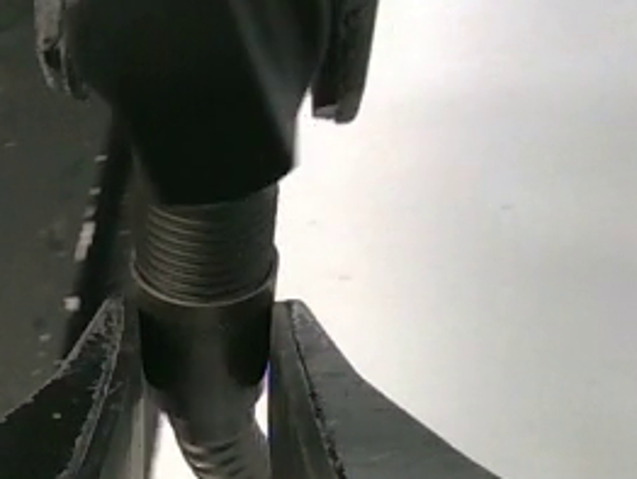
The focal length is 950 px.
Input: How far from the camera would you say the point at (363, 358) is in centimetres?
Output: 32.0cm
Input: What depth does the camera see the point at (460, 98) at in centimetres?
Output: 34.3cm
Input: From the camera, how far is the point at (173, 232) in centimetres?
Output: 12.2cm
